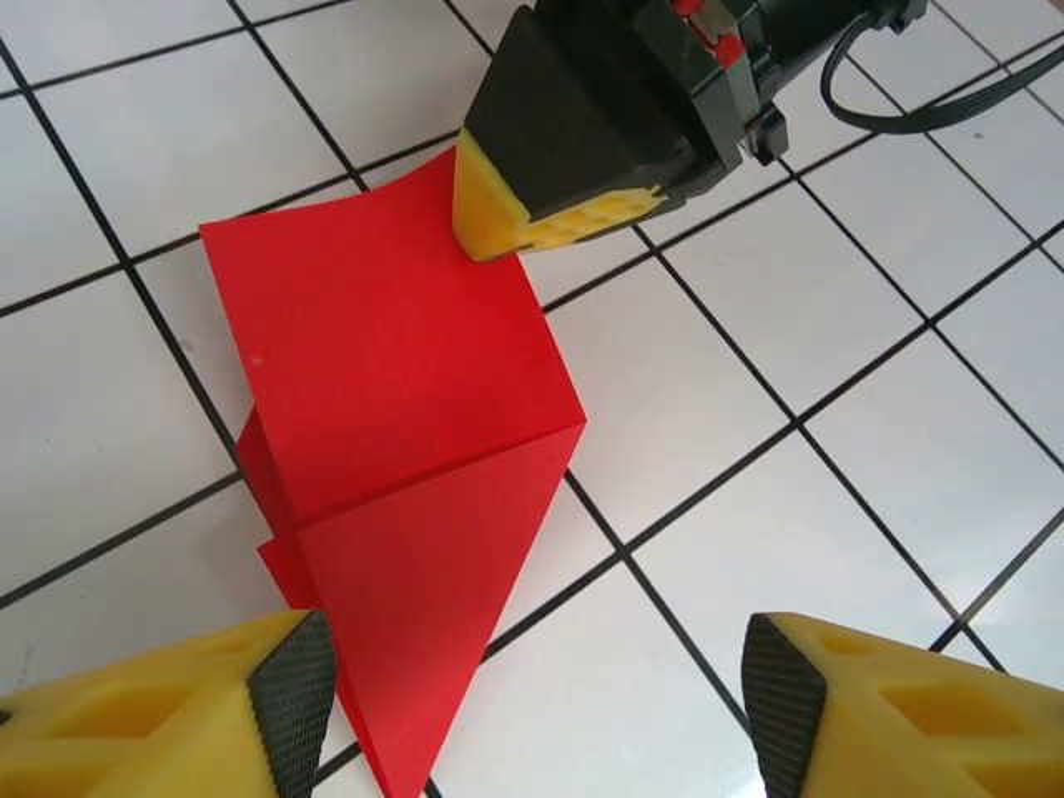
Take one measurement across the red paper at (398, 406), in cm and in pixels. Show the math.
Physical size ≈ 15.8 cm
Opposite edges: (337, 202), (476, 665)
Size in the image = √((476 - 337)² + (665 - 202)²) = 483 px
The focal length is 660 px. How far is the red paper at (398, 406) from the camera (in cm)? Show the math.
Distance from the camera = focal length × physical size / size in the image = 660 × 15.8 / 483 = 21.6 cm
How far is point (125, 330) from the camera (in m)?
0.247
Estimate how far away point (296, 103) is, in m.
0.302
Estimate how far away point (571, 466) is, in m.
0.257
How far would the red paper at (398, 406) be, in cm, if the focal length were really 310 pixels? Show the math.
Distance from the camera = focal length × physical size / size in the image = 310 × 15.8 / 483 = 10.1 cm
